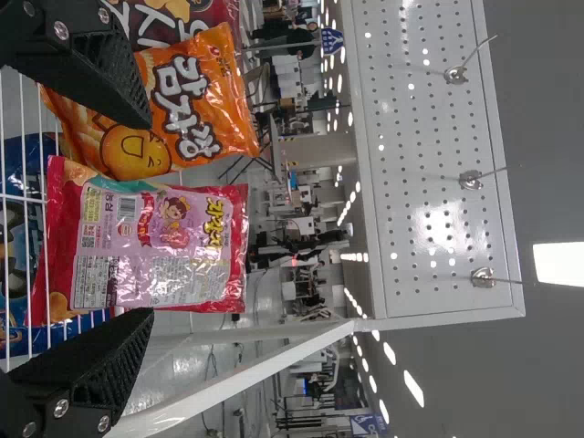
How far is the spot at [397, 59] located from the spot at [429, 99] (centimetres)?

7.0 cm

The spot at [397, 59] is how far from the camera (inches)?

19.1 in

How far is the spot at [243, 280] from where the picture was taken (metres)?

0.496 m

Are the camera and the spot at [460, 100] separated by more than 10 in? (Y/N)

Y

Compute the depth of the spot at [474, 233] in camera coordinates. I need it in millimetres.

457 mm

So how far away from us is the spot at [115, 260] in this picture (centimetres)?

38.3 cm

